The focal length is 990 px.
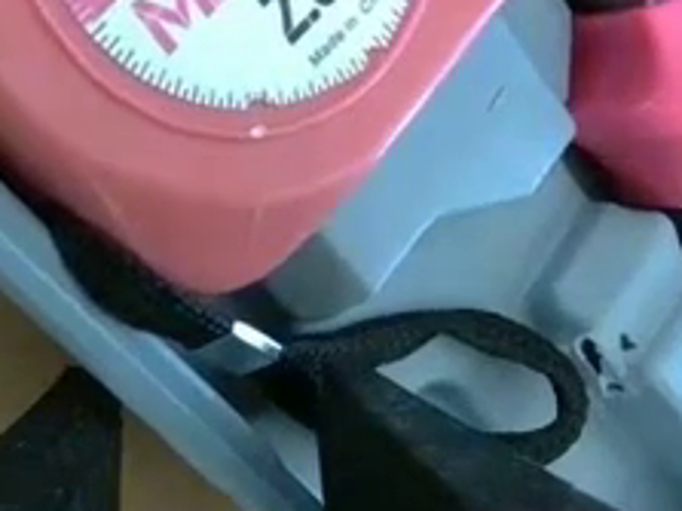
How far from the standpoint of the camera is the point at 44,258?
0.077 metres

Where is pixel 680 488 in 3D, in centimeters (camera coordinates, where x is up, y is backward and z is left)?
(-2.9, -13.6, -4.0)

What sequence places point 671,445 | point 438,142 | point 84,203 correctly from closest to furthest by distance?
1. point 84,203
2. point 438,142
3. point 671,445

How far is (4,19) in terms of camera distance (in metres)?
0.067

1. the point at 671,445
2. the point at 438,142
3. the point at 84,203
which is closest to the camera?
the point at 84,203

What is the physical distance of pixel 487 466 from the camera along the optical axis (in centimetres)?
8.1

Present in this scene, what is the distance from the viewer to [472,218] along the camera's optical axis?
0.367ft

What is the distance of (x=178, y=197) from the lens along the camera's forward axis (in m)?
0.076

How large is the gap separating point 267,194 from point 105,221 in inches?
0.52

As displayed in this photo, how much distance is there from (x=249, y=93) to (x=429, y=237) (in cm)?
3.6

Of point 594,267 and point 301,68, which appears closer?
point 301,68

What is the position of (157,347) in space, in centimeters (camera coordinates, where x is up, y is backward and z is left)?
(-0.8, -8.6, 1.6)

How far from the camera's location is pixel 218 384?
9.7 centimetres

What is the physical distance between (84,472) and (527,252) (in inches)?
2.41

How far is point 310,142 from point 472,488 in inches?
1.13

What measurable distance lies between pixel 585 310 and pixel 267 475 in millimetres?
43

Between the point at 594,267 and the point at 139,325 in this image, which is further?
the point at 594,267

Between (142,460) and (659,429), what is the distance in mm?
61

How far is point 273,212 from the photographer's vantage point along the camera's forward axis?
8.0 cm

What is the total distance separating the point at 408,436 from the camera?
85 millimetres

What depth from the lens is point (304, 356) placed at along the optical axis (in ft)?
0.326

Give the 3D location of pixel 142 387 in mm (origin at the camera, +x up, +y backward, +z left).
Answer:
(-11, -85, 17)
